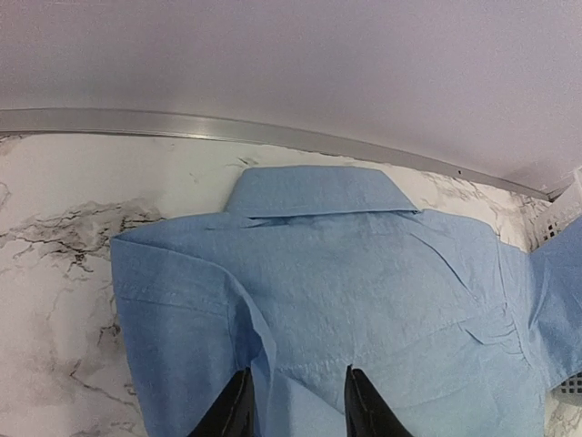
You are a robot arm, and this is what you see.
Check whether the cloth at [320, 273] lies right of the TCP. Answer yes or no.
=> Yes.
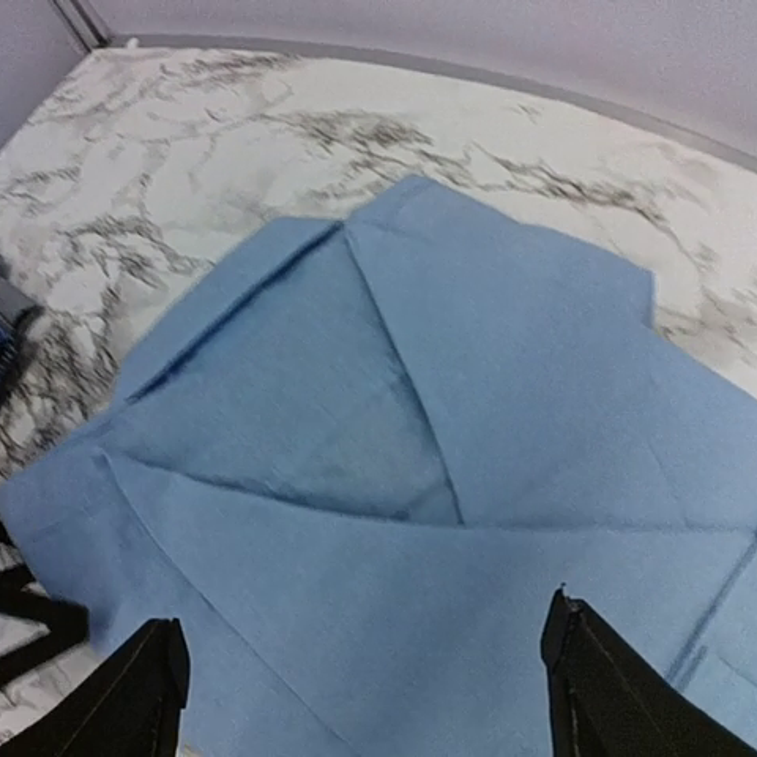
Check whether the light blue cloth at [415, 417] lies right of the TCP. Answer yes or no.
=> Yes.
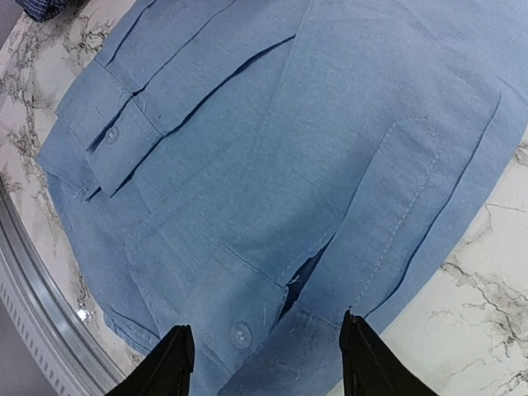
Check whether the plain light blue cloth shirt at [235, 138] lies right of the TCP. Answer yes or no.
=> No.
